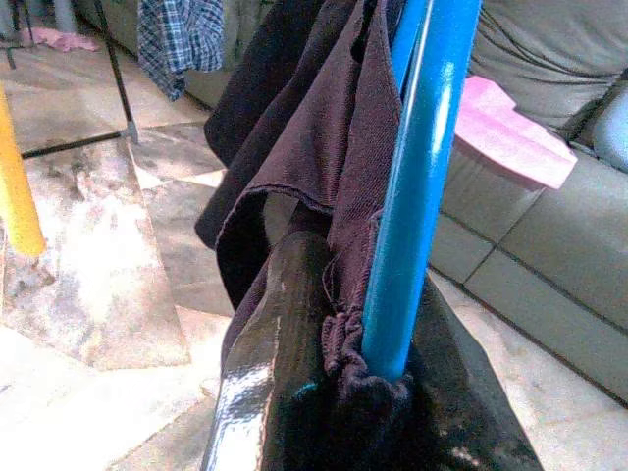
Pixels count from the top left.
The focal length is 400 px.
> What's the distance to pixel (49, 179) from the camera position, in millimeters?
The depth is 1037 millimeters.
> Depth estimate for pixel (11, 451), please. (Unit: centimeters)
The camera is 60.6 centimeters from pixel (11, 451).
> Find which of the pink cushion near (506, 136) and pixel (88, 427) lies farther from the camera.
I'd go with the pink cushion near (506, 136).
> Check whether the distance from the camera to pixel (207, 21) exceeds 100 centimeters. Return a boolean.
false
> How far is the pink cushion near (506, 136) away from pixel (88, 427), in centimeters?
approx 104.0 centimeters
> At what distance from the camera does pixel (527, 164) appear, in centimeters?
Pixel (527, 164) sits about 85.0 centimeters away.
